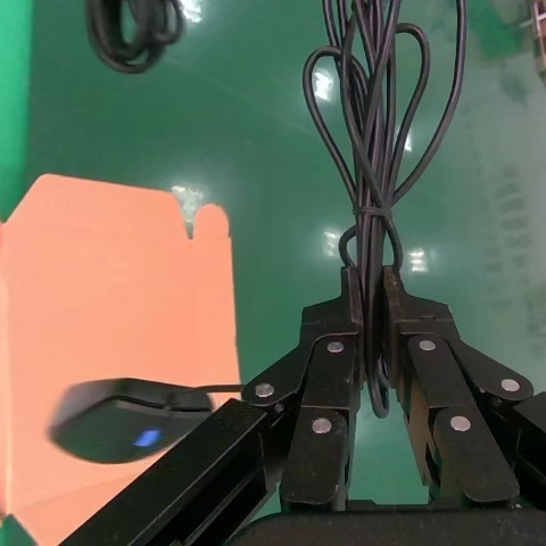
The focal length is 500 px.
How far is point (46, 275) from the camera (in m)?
0.425
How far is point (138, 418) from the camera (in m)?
0.471
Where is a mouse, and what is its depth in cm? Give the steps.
Pixel: (122, 421)
Edge pixels: (145, 380), (145, 457)
Size in the image = 457 − 380 = 77 px
Real size ≈ 7.2 cm
Depth = focal length × real size ÷ size in the image = 500 × 7.2 ÷ 77 = 46.8 cm
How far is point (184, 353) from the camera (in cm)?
52.2
